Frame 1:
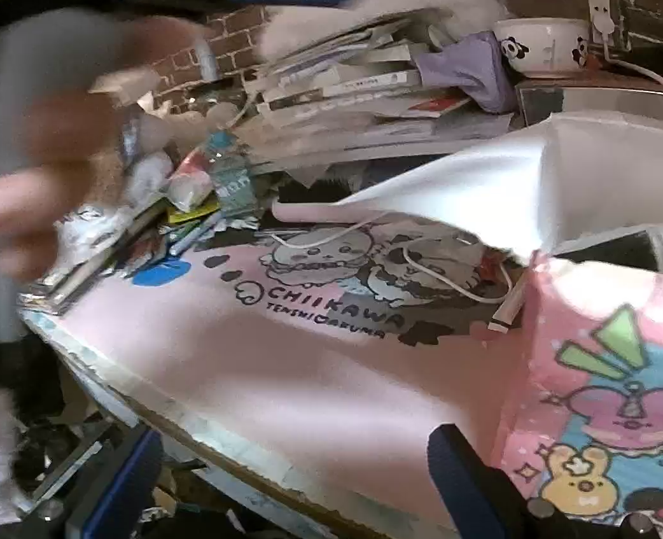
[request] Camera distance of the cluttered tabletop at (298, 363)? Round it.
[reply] 26 cm.
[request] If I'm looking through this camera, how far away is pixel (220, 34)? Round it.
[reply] Depth: 79 cm.
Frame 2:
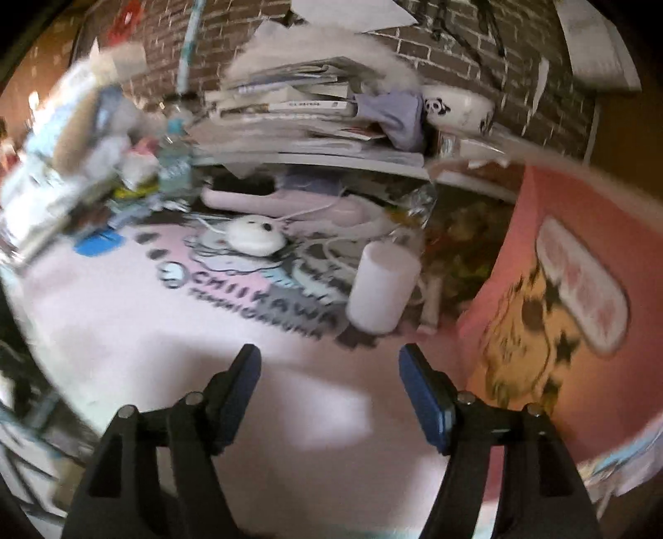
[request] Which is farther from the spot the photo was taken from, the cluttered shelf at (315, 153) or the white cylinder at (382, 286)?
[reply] The cluttered shelf is the more distant one.
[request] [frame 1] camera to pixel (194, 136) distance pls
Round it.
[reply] 61 cm, roughly.
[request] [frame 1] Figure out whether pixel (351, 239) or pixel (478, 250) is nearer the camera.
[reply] Looks like pixel (478, 250).
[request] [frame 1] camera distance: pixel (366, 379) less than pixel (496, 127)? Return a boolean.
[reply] true
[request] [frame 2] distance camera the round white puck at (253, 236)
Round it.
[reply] 20 cm or so.
